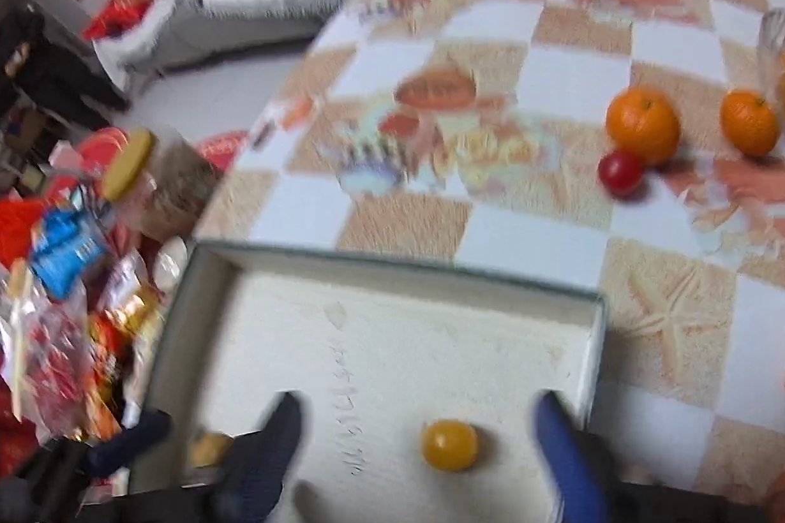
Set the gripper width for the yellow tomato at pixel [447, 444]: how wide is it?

2.1 cm

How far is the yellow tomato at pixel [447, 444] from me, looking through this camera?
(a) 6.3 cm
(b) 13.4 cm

b

